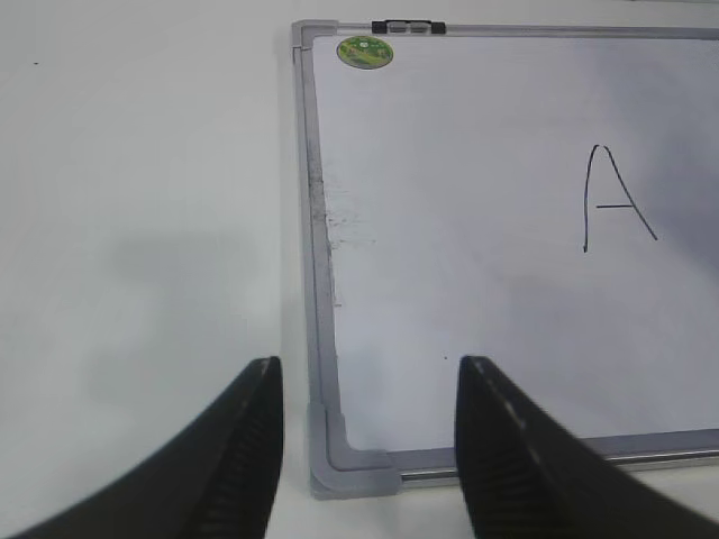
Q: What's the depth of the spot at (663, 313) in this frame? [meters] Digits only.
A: 0.366
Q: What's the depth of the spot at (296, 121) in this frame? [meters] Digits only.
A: 0.461
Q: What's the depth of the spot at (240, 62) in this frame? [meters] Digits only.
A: 0.504
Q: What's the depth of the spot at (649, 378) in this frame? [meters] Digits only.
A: 0.337
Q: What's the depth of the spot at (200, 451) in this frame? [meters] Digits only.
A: 0.081
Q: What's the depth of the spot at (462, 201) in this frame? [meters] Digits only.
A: 0.415
